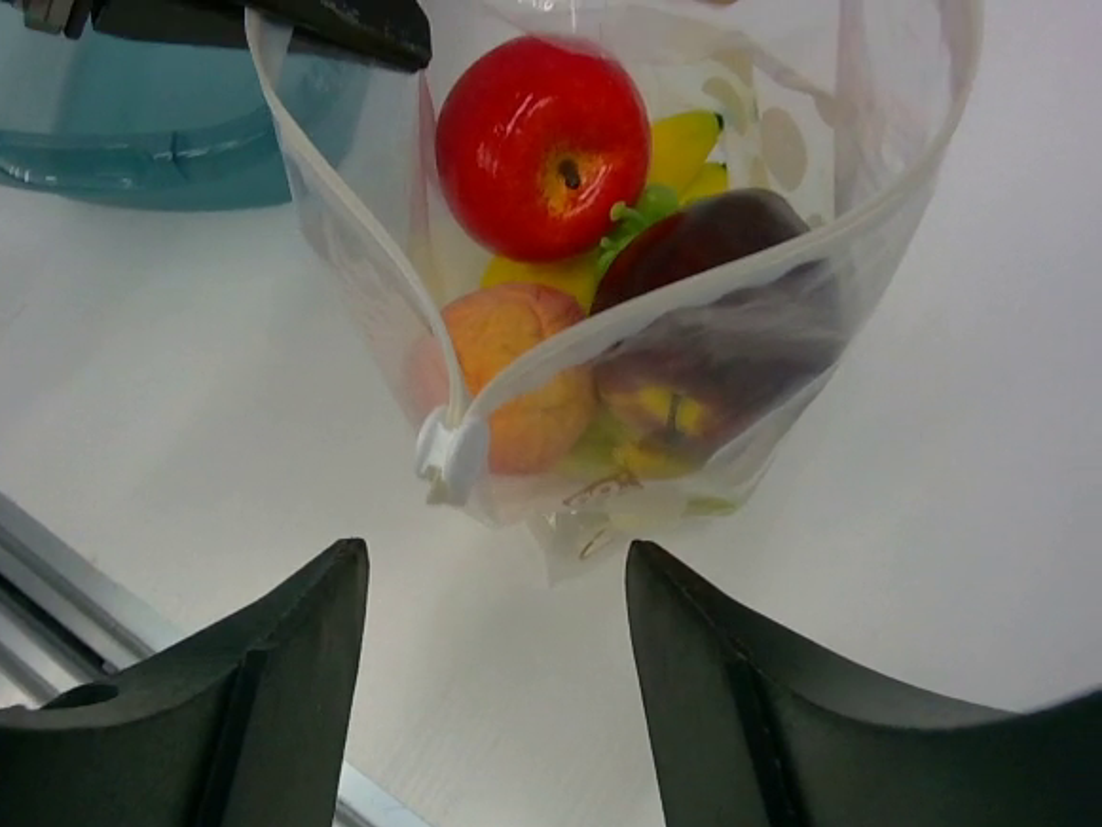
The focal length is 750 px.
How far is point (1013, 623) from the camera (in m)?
0.313
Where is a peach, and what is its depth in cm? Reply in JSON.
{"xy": [497, 323], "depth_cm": 23.4}
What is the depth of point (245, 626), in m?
0.099
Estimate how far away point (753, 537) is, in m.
0.334
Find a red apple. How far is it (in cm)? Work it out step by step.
Pixel: (543, 131)
Edge pixels: (437, 148), (649, 148)
Span in pixels = 649 - 437 = 212 px
Real span ≈ 7.4 cm
Distance = focal length * real span / span in pixels = 750 * 7.4 / 212 = 26.2 cm
